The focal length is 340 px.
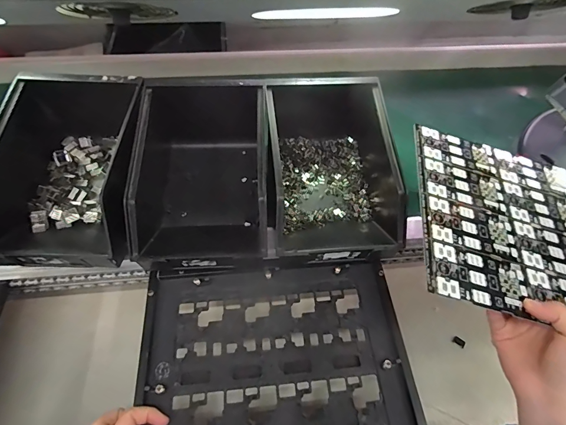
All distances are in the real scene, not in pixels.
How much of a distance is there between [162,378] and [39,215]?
0.265 m

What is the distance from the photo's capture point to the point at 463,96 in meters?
0.614

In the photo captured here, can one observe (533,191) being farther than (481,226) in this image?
Yes

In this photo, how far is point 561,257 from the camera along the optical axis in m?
0.362

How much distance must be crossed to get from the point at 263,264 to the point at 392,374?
19.4 cm

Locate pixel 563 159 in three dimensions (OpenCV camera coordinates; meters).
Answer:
(0.462, -0.089, 0.560)

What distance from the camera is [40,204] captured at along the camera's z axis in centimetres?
46.2

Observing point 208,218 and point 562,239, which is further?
point 208,218

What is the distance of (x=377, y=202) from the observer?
495mm

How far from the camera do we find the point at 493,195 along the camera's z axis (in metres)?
0.393

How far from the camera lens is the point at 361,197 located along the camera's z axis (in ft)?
1.647

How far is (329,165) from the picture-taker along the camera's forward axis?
53.0cm

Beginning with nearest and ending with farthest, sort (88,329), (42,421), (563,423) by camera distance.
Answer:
1. (563,423)
2. (42,421)
3. (88,329)

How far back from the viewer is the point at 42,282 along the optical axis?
1.471 ft

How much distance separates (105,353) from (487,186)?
550mm

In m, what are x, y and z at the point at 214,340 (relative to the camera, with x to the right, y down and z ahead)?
(-0.081, 0.150, 0.412)

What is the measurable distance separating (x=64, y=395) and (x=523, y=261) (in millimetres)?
576

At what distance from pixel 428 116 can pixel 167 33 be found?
172.9cm

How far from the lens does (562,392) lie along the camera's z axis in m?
0.299

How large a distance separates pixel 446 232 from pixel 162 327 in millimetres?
336

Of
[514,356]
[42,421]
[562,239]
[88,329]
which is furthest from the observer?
[88,329]

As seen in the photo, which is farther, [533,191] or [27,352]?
[27,352]

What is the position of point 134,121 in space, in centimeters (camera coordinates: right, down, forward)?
(-18.0, -11.0, 40.9)
